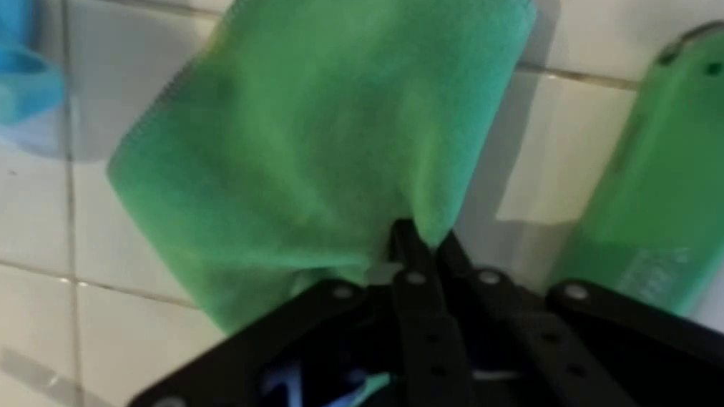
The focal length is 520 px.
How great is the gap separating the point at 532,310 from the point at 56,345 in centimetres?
21.1

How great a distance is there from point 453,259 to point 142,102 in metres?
0.117

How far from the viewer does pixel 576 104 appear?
6.38 inches

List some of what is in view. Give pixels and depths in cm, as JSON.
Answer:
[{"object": "towel", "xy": [328, 103], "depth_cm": 15.8}]

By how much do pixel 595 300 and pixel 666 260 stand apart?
0.177 ft

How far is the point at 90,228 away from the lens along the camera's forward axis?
0.200 m

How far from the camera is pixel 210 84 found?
0.160 metres

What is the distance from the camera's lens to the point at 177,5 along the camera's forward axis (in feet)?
0.534

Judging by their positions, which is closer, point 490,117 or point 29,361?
point 490,117

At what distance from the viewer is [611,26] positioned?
0.500ft

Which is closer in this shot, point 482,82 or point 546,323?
point 546,323

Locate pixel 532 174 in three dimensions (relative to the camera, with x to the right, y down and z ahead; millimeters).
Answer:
(54, -9, 172)

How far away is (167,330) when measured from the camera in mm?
216

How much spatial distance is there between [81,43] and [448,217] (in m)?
0.133

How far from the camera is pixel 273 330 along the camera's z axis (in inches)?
4.15

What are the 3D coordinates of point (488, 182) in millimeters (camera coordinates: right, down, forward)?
(41, -7, 175)

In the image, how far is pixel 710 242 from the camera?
6.14 inches

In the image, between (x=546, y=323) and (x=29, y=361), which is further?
(x=29, y=361)
